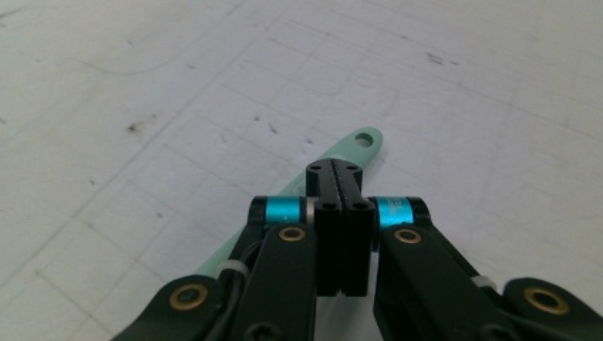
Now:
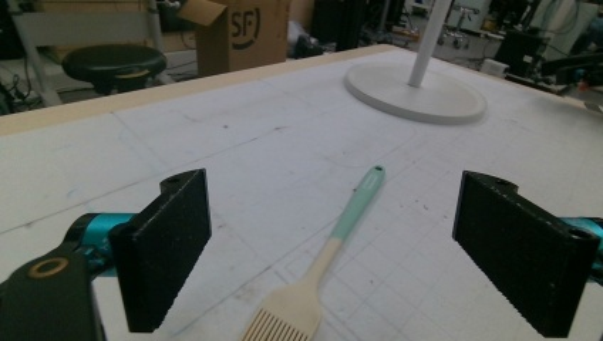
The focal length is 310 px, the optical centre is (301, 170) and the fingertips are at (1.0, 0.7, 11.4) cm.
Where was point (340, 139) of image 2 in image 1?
[128, 15]
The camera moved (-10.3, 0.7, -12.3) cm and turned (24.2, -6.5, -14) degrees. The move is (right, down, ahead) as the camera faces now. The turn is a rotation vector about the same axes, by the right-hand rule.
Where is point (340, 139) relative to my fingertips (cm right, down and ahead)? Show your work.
Match in image 1: (128, 15)
Lens distortion: small
With the camera's turn undone = (128, 15) rotated by (-24.2, 6.5, 14) degrees = (210, 133)
Disparity in x = 210 - 340 = -130 px
Pixels from centre = 210 - 301 = -91 px
Depth = (focal length * move right - pixels from centre * move ahead) / disparity = (310 * (-10.3) - (-91) * (-12.3)) / (-130) = (-3193 - 1119.3) / (-130) = -4312.3 / (-130) = 33.2 cm
Right of the camera = (x - centre x) * depth / focal length = (340 - 301) * 33.2 / 310 = 4.2 cm
Down from the camera = (y - centre y) * depth / focal length = (139 - 170) * 33.2 / 310 = -3.3 cm
Offset = (right, down, depth) - fingertips = (4.2, -3.3, 33.2) - (1.0, 0.7, 11.4) = (3.2, -4.0, 21.8) cm
Between the fingers? no
